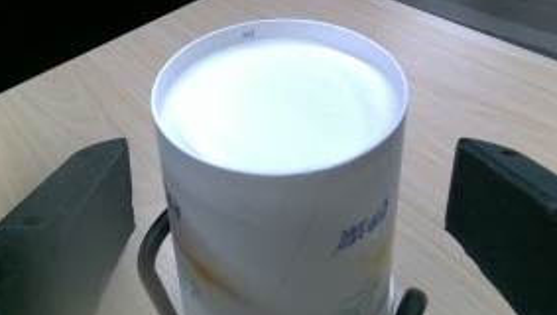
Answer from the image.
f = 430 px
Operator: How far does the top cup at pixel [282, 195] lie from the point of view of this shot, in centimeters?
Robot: 8.2
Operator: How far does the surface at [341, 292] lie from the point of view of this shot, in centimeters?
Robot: 10.1
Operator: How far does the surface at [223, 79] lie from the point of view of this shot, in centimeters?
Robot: 10.4
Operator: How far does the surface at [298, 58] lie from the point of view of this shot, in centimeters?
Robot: 10.9
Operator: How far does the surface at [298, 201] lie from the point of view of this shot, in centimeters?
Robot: 8.3
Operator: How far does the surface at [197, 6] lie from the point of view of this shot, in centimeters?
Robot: 51.3
